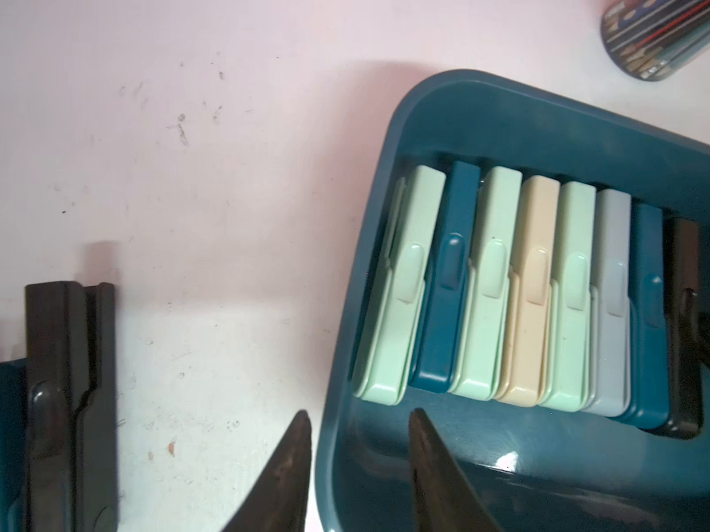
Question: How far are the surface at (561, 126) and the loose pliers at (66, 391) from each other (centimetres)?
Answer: 30.6 centimetres

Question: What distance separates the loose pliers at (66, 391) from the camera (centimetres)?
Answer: 15.2 centimetres

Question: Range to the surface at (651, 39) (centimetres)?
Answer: 25.6 centimetres

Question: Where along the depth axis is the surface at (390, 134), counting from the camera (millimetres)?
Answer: 154 millimetres

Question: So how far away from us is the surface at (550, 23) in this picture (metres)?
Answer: 0.267 metres

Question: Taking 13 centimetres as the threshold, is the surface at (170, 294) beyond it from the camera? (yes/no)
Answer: yes

